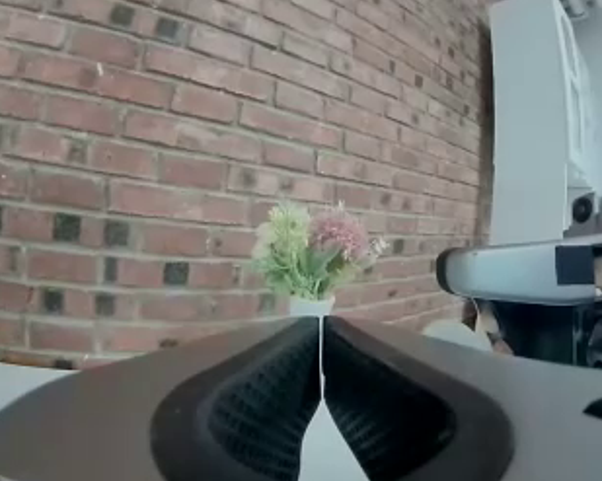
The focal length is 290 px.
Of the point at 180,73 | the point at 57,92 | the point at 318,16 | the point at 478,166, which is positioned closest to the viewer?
the point at 57,92

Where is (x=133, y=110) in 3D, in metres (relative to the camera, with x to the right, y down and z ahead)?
(-0.280, -0.202, 0.420)

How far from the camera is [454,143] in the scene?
2.894 ft

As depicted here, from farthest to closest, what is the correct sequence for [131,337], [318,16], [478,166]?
[478,166] → [318,16] → [131,337]

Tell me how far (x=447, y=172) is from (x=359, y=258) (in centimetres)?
68.8

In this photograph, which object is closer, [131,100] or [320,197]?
[131,100]

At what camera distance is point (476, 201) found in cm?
100.4

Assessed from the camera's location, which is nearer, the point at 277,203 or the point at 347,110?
the point at 277,203

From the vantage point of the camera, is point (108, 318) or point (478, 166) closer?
point (108, 318)

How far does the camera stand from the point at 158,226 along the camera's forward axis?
48.1 centimetres

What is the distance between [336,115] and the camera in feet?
2.038

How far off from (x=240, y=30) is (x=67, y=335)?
2.072 ft

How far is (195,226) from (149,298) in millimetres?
149

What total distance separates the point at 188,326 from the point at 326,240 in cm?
33.6

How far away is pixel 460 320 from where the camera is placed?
1060 mm

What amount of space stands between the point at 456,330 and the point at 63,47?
3.681 feet

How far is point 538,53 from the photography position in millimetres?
715

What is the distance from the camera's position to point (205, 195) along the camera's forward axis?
1.677 ft

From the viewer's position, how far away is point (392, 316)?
0.829 metres

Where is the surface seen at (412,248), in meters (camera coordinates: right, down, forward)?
(0.320, 0.030, 0.829)

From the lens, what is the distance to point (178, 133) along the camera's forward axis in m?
0.465

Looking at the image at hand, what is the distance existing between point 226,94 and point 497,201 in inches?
37.74

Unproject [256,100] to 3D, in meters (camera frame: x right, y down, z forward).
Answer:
(-0.090, -0.266, 0.521)
